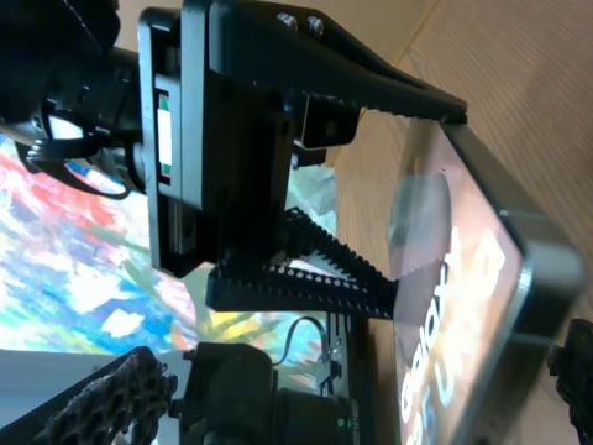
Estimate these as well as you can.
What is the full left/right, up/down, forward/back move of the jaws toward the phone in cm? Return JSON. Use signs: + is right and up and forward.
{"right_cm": 2.6, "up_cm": 3.4, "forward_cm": -0.9}
